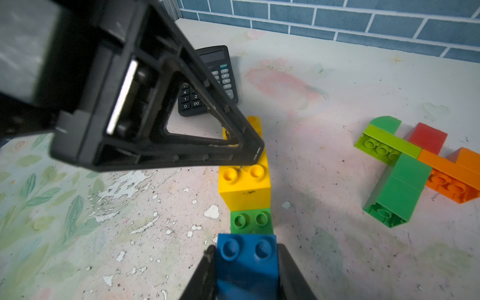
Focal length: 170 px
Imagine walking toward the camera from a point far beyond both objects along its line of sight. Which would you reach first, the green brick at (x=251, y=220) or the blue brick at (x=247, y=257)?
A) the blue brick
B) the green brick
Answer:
B) the green brick
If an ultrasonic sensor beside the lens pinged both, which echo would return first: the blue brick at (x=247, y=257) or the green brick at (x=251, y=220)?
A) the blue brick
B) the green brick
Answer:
A) the blue brick
